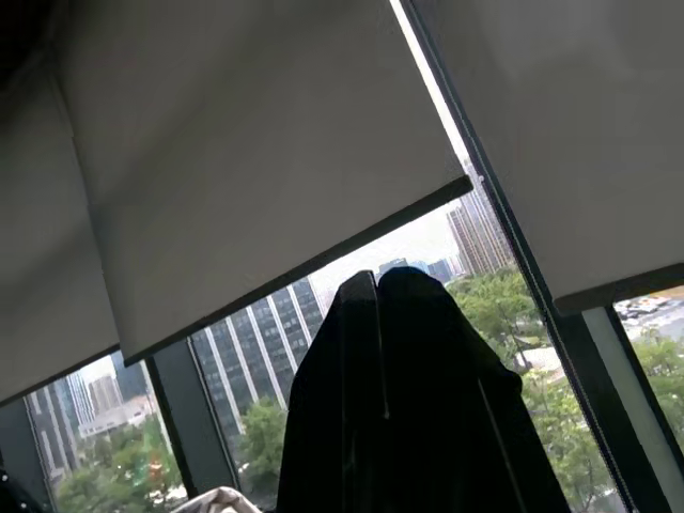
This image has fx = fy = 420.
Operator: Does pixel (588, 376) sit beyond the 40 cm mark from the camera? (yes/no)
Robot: Yes
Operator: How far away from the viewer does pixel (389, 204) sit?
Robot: 67.1 cm
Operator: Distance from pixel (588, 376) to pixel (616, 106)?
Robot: 39.3 cm
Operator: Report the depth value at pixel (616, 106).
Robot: 49.2 cm
